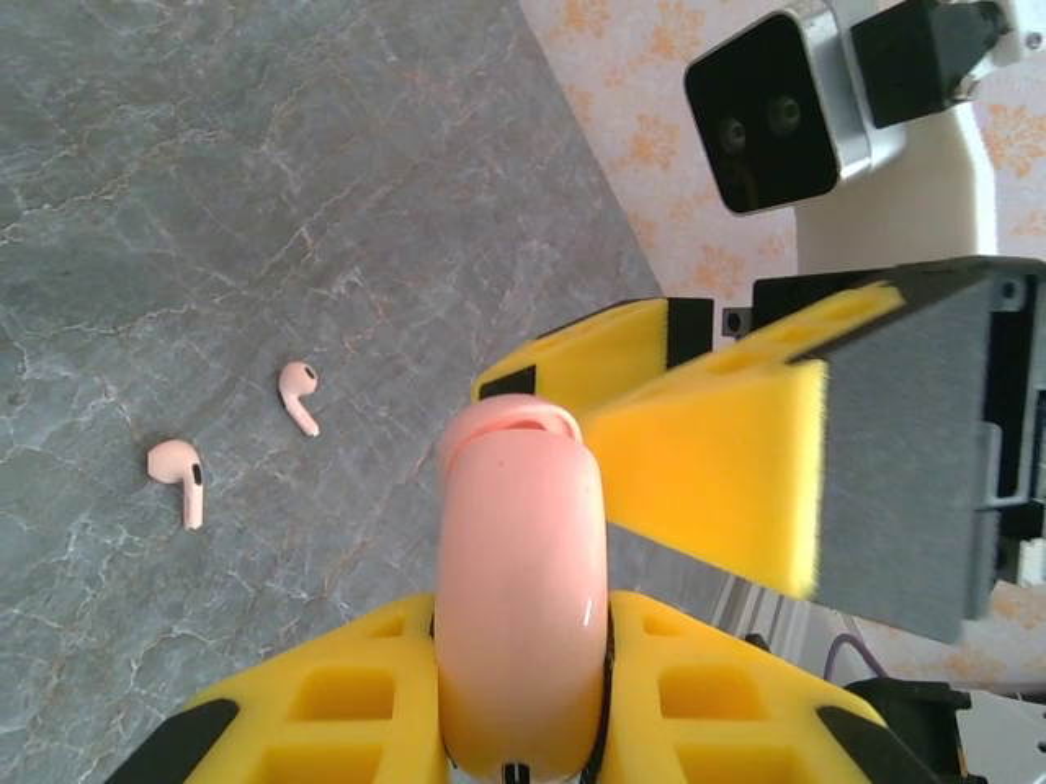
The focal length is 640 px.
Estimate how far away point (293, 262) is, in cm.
30.5
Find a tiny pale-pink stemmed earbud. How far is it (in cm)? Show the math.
Location: (172, 458)
Edge pixels: (160, 445), (202, 507)
Apparent span = sqrt((202 - 160)^2 + (507 - 445)^2) = 75 px
True span: about 2.7 cm
Distance from the camera = focal length * true span / apparent span = 640 * 2.7 / 75 = 23.0 cm
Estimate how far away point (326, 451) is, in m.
0.29
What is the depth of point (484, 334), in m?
0.40
